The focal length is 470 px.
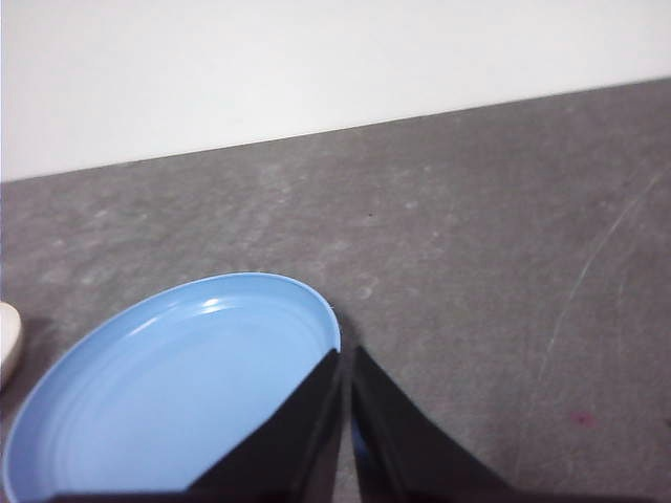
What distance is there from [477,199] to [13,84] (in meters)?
0.722

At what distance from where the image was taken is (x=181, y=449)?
266 mm

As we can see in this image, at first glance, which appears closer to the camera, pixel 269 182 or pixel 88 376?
pixel 88 376

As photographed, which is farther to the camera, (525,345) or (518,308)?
(518,308)

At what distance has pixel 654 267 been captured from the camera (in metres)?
0.314

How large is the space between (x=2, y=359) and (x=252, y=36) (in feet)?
1.618

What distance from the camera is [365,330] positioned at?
321mm

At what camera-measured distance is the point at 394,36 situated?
2.035ft

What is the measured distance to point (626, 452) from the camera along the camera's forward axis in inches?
8.46

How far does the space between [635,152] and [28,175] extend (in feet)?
2.926

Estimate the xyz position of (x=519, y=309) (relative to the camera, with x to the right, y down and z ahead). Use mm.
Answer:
(114, 39, 307)

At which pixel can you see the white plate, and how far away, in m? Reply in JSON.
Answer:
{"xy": [8, 342], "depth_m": 0.366}

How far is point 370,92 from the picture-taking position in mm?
663

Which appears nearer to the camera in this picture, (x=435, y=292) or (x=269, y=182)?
(x=435, y=292)

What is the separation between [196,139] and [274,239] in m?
0.356

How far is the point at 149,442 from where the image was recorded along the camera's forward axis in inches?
10.85

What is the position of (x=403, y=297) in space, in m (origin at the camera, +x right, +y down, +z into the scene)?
(0.043, 0.034, 0.343)

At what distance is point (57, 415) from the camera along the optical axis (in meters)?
0.296

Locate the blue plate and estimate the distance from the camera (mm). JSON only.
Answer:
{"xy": [178, 393], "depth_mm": 305}
